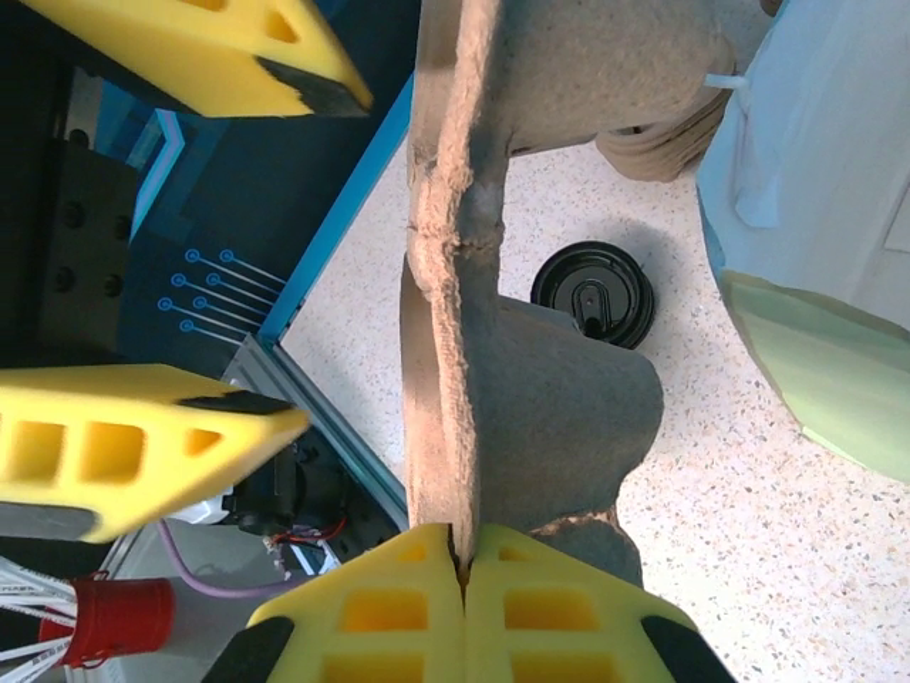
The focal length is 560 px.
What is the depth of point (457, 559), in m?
0.077
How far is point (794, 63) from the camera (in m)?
0.186
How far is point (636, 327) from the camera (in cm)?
42.4
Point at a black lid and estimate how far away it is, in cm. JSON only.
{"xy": [592, 281], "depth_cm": 44.7}
